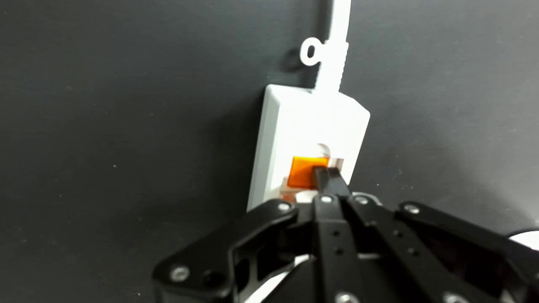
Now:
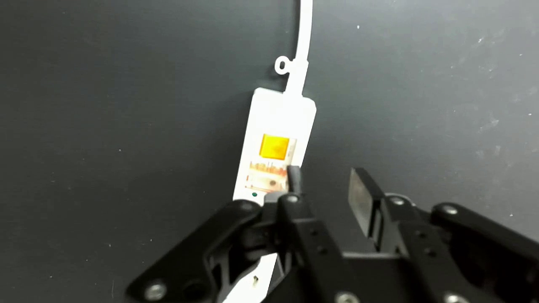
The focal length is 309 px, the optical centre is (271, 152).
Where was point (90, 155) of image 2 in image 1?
[69, 187]
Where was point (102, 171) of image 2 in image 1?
[97, 205]
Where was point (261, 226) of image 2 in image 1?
on the gripper
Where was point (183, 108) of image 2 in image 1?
[197, 76]
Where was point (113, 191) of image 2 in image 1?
[122, 226]
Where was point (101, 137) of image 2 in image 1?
[79, 156]
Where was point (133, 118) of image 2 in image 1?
[121, 113]
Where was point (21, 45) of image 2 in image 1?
out of view
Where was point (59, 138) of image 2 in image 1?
[9, 177]
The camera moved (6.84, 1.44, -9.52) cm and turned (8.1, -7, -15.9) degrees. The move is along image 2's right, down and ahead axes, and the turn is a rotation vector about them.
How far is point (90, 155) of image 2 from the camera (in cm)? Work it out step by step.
In image 1: (69, 187)
Lens distortion: small
Corrected for the turn = (69, 187) rotated by (-8.1, 7, 15.9) degrees = (109, 179)
Shift in y = 179 - 155 = 24 px
Pixels from centre = 179 - 152 = 27 px
Depth = (focal length · move down - pixels from centre · move ahead) / shift = (309 · 1.44 - 27 · (-9.52)) / 24 = (444.96 - (-257.04)) / 24 = 702 / 24 = 29.2 cm
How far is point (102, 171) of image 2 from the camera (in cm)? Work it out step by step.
In image 1: (97, 205)
Lens distortion: small
Corrected for the turn = (97, 205) rotated by (-8.1, 7, 15.9) degrees = (127, 203)
Shift in y = 203 - 171 = 32 px
Pixels from centre = 203 - 152 = 51 px
Depth = (focal length · move down - pixels from centre · move ahead) / shift = (309 · 1.44 - 51 · (-9.52)) / 32 = (444.96 - (-485.52)) / 32 = 930.48 / 32 = 29.1 cm
